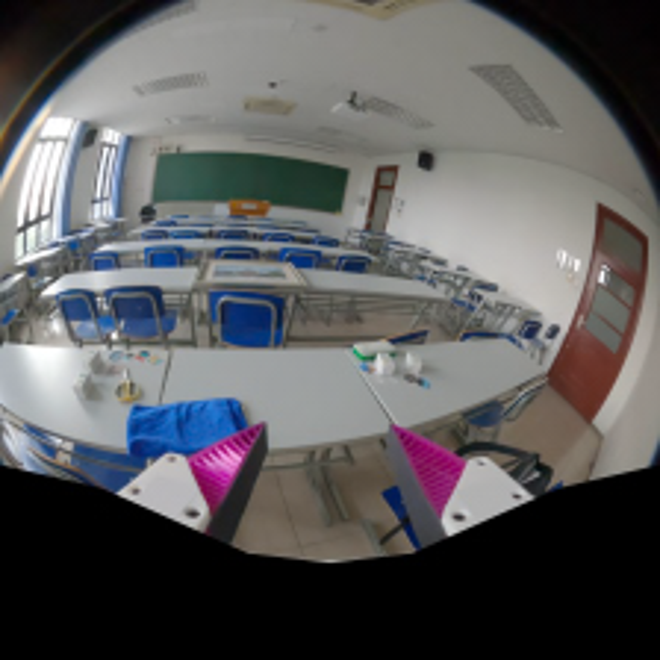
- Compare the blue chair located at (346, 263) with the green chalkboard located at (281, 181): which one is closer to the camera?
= blue chair
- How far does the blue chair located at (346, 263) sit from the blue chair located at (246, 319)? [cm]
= 145.4
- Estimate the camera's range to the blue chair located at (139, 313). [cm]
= 110.5
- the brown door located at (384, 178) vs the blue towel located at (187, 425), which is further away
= brown door
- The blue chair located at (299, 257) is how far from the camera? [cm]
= 222.2
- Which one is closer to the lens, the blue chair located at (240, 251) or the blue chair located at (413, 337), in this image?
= blue chair located at (413, 337)
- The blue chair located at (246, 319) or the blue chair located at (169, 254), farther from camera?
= blue chair located at (169, 254)
